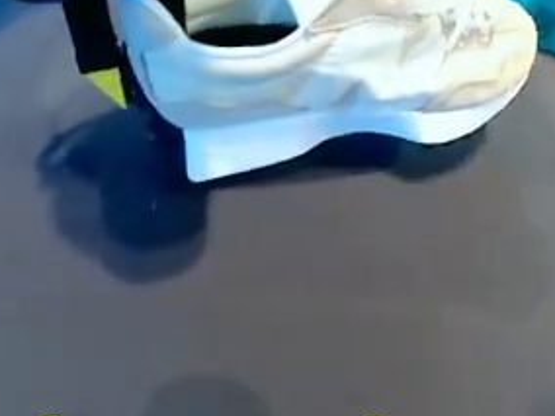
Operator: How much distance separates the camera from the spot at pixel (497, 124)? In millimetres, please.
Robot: 338 mm
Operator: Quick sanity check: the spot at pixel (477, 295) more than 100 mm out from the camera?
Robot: yes
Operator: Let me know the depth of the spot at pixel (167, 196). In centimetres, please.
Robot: 25.2 cm
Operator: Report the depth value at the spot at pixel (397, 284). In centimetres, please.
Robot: 24.4 cm
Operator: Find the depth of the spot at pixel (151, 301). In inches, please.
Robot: 8.5 in
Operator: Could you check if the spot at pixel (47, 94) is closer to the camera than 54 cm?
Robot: yes
